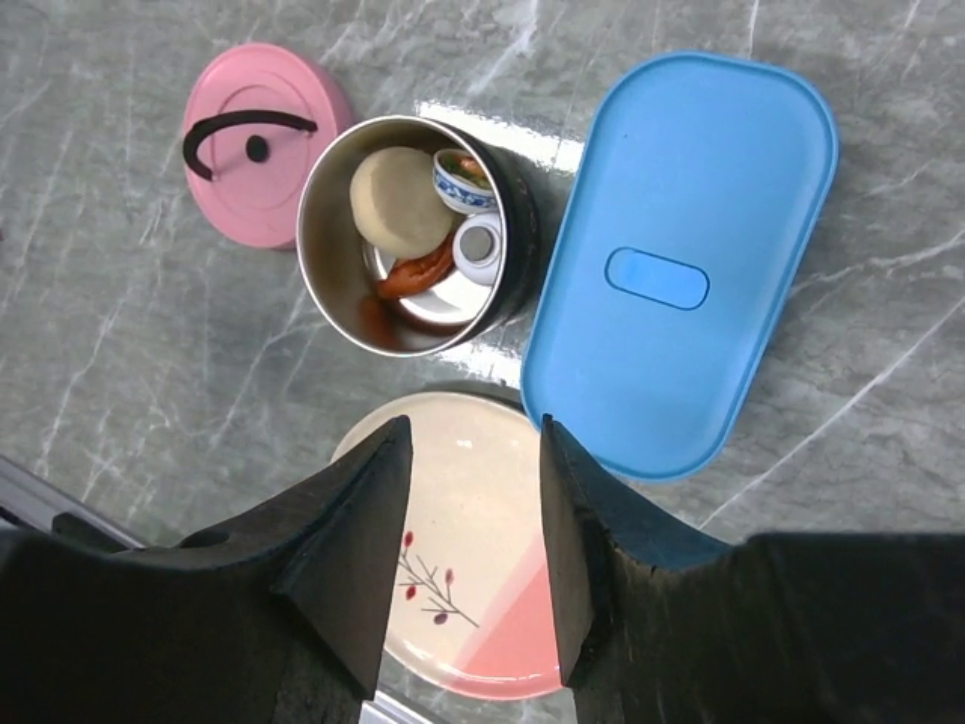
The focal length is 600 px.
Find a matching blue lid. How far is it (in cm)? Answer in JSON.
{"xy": [709, 165], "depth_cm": 25.1}
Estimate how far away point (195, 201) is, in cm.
41.5
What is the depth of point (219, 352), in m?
0.433
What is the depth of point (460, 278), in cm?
34.5
